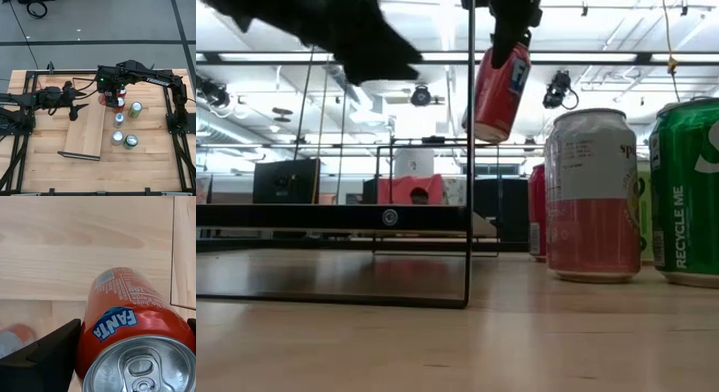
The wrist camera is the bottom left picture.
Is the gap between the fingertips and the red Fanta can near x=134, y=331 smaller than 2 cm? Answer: Nope.
